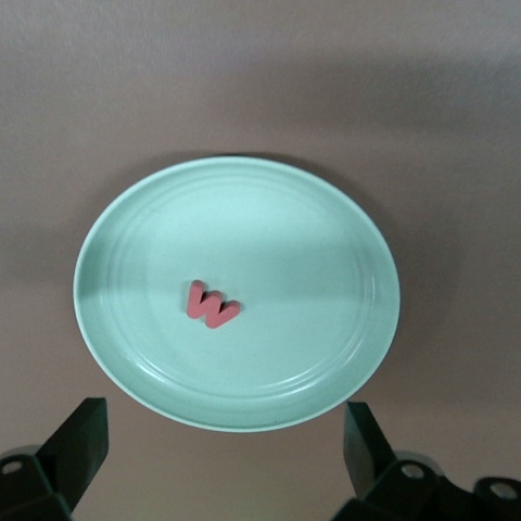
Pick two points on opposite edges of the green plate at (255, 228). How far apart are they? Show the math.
Actual size: about 19.7 cm
Edge pixels: (74, 294), (398, 294)
Size in the image = 398 - 74 = 324 px
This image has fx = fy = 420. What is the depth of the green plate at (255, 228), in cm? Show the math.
Depth = focal length * actual size / size in the image = 420 * 19.7 / 324 = 25.5 cm
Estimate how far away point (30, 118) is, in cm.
23.4
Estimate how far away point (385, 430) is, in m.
0.341
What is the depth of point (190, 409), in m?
0.306
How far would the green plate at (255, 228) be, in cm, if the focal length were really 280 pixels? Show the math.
Depth = focal length * actual size / size in the image = 280 * 19.7 / 324 = 17.0 cm
